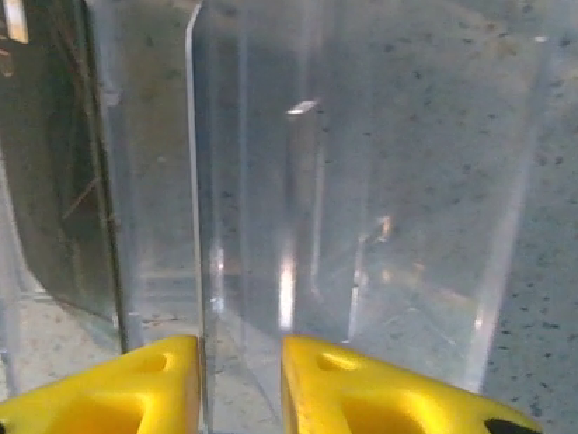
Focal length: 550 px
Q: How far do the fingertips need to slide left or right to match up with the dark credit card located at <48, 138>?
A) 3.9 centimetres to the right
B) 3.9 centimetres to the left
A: B
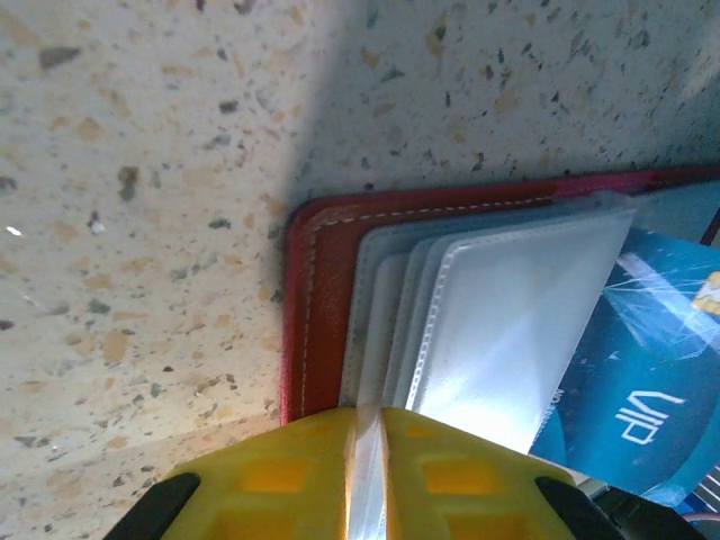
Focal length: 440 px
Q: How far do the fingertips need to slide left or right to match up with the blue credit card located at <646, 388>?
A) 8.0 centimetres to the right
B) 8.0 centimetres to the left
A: A
